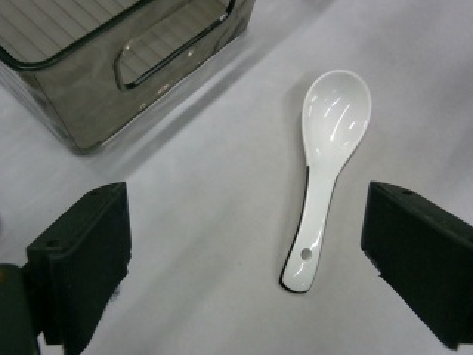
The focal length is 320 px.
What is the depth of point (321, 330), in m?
0.167
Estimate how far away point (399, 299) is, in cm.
17.8
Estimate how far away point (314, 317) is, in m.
0.168
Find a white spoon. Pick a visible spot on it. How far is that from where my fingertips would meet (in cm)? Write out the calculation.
Where the fingertips would meet: pixel (249, 198), depth ≈ 11.4 cm
White spoon: pixel (325, 156), depth ≈ 19.8 cm
Ahead = object depth - fingertip depth = 19.8 - 11.4 = 8.4 cm
Right of the fingertips ≈ 5.5 cm
Down from the fingertips ≈ -2.1 cm
Straight-line distance = sqrt(ahead^2 + right^2 + down^2) = sqrt(8.4^2 + 5.5^2 + (-2.1)^2) = 10.3 cm
